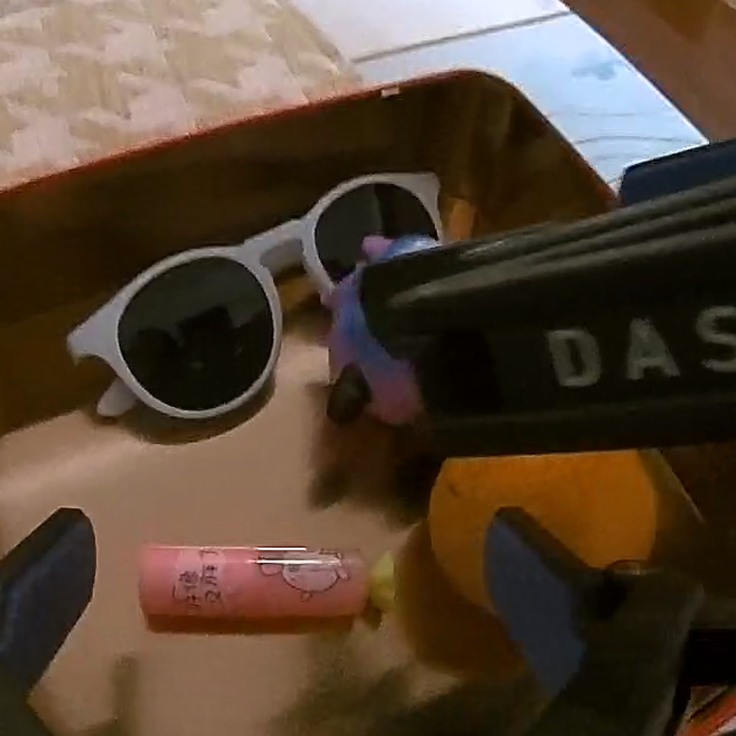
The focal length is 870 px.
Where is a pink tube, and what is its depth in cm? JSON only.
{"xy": [219, 584], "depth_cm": 19.1}
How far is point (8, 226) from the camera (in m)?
0.210
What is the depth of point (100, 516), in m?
0.221
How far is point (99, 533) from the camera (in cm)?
21.8
